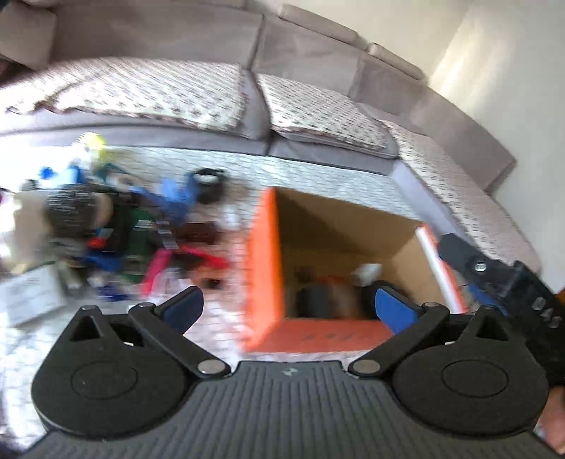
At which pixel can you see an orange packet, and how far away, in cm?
(338, 289), 32.9 cm

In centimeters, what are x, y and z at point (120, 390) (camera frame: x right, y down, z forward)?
(-4.1, 3.7, 4.4)

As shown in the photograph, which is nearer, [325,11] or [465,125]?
[325,11]

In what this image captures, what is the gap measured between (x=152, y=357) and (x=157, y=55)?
1350mm

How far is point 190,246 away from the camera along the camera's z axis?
29.1 centimetres

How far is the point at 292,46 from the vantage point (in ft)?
3.662

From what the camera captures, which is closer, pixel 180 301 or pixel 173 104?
pixel 180 301

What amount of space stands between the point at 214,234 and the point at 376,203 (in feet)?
1.128

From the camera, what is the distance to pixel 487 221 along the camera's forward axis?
0.884m

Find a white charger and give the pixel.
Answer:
(367, 272)

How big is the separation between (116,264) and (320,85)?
4.690ft

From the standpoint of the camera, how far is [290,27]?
1038 millimetres

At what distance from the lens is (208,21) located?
2.906 feet

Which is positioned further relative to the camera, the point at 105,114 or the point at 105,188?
the point at 105,114

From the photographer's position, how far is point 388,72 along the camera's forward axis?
135.0cm

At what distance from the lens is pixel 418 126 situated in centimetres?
157.3

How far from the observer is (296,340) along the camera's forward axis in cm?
22.9

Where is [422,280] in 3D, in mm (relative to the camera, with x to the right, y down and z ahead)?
(185, 69, 347)

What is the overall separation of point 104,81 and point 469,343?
3.308ft

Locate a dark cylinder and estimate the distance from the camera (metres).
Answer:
(313, 300), 0.265 metres
